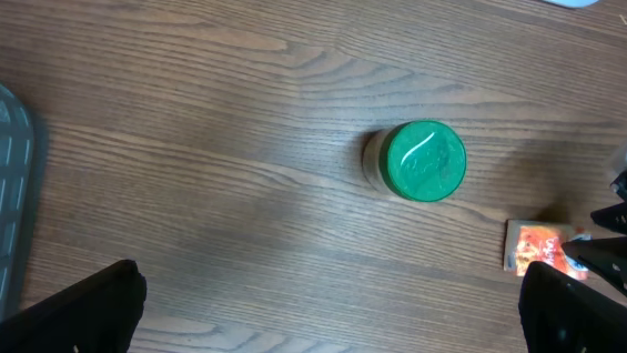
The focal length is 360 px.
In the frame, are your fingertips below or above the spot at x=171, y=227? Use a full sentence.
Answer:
In the frame, the fingertips are below the spot at x=171, y=227.
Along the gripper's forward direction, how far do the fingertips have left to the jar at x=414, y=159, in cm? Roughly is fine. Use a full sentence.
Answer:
In the pointing direction, the distance still to close between the jaws and the jar at x=414, y=159 is 18 centimetres.
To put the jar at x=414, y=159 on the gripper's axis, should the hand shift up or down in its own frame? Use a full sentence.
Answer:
In the gripper's frame, pointing straight at the jar at x=414, y=159 requires the gripper to move down.
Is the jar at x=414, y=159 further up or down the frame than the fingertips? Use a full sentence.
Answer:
In the frame, the jar at x=414, y=159 appears further up.
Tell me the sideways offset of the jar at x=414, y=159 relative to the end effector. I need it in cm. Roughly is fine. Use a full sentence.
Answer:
The side offset from the fingertips to the jar at x=414, y=159 works out to 7 centimetres right.
